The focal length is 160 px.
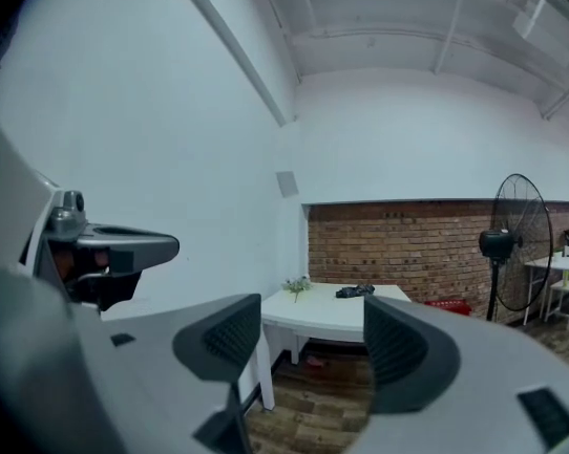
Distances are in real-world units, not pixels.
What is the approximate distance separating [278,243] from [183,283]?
825 millimetres

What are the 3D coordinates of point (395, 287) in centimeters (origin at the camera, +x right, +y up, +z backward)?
(72.9, -42.8, -87.5)

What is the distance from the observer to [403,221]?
1.131 meters

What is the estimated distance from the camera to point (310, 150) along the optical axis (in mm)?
1385

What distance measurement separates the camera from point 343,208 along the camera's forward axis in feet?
4.458

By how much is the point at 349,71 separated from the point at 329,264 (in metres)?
2.286

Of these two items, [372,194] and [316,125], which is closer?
[372,194]

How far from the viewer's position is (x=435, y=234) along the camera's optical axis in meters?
0.999

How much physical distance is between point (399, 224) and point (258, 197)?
1177 millimetres

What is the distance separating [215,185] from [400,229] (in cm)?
139.8

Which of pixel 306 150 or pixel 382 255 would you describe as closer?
pixel 382 255

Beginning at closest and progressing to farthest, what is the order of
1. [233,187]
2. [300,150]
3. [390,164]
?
[233,187] → [390,164] → [300,150]

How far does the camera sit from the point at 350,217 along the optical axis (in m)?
1.327

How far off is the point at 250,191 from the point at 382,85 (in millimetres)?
1860

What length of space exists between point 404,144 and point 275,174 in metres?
1.187

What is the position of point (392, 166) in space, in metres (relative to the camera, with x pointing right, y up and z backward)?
(0.894, 0.512, -1.079)

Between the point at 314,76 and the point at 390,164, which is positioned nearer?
the point at 390,164

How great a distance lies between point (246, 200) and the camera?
91.7 centimetres

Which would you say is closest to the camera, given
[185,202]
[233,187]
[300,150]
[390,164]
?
[185,202]

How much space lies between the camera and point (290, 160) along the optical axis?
4.017 feet

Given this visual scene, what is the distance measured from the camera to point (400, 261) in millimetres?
1106

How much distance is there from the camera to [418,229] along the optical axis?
106.9 centimetres

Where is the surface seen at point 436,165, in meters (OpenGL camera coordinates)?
(1.280, 0.524, -0.916)
